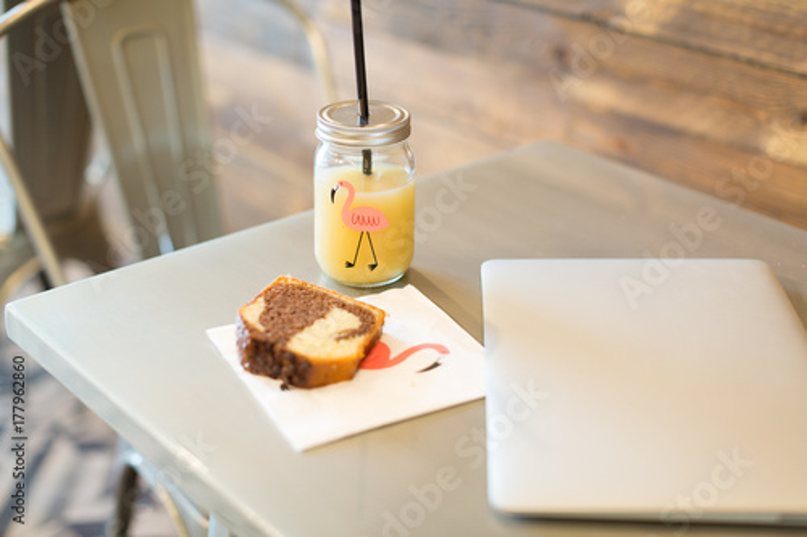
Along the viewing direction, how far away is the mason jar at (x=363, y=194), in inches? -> 37.9
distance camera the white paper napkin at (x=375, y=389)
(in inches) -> 34.1
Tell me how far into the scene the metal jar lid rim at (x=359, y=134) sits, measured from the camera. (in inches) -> 36.7
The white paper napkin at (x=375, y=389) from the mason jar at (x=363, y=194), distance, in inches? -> 6.7
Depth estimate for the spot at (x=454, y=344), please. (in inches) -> 36.1
